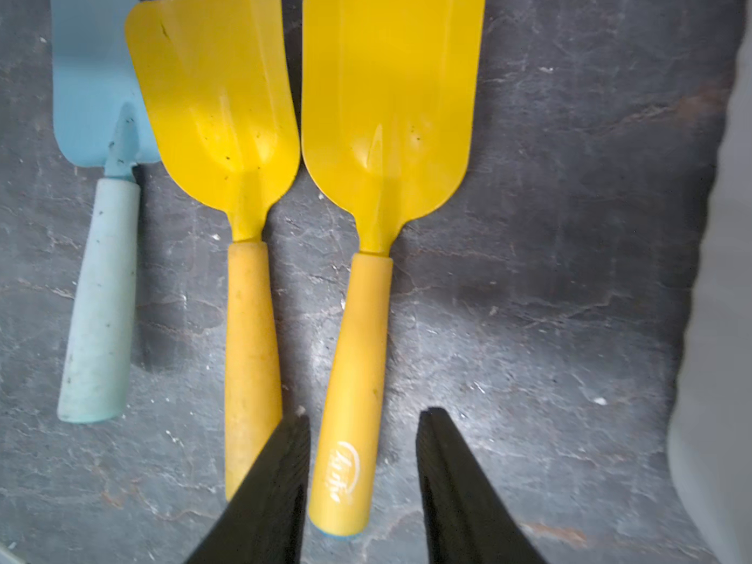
[INFO] jaw alignment to the shovel seen at (391, 26) (cm; count right and up as positive): 0.9, 9.3
[INFO] approach-axis distance from the jaw tips to the shovel seen at (391, 26) (cm): 9.6
